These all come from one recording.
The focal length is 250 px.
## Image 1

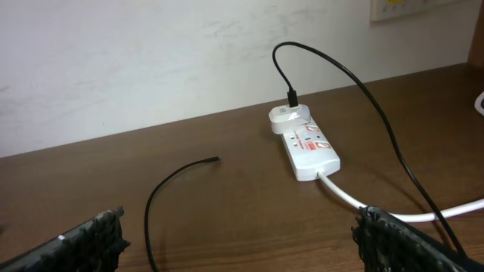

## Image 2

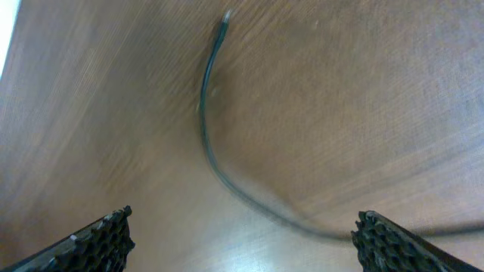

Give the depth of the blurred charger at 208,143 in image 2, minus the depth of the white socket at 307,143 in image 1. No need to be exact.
-11 centimetres
